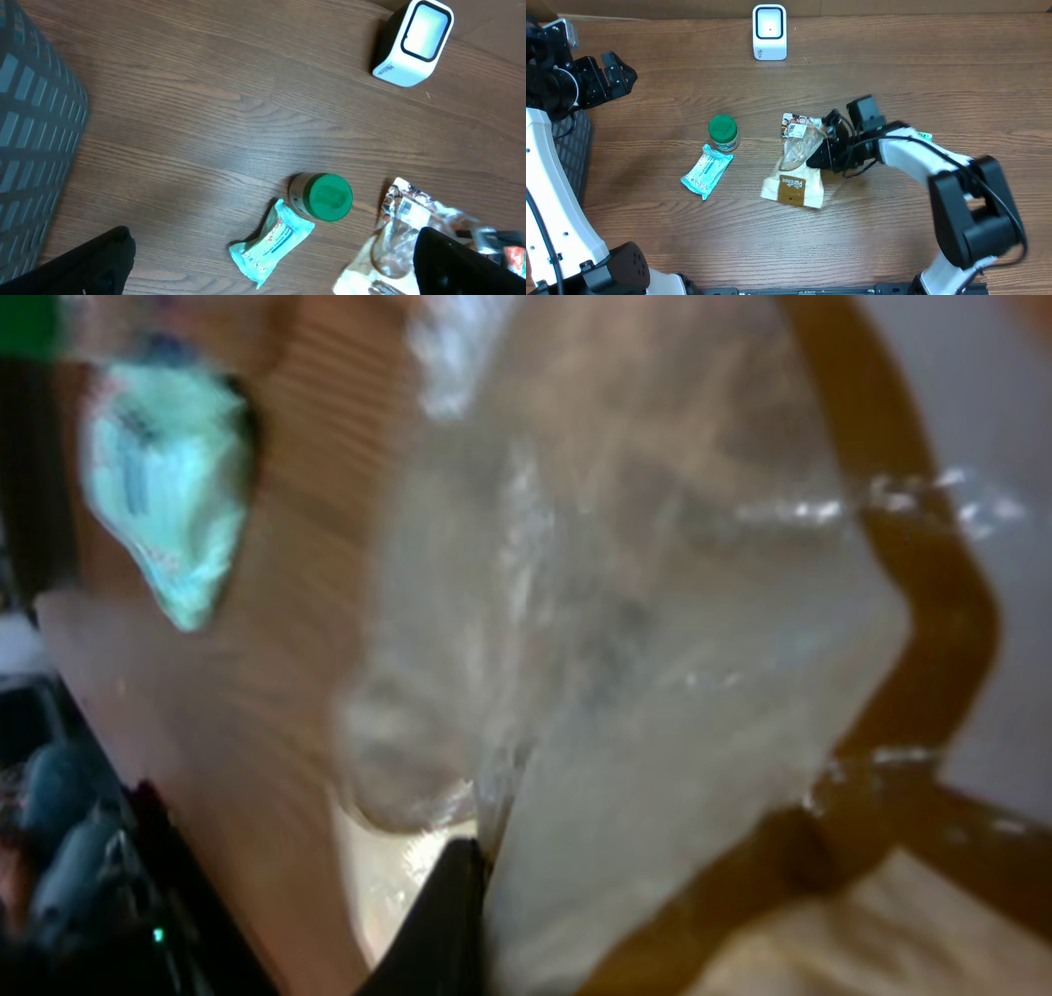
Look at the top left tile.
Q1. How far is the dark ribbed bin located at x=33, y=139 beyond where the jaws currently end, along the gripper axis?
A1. ~6.0 in.

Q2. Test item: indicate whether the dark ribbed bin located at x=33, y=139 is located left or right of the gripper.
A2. Left.

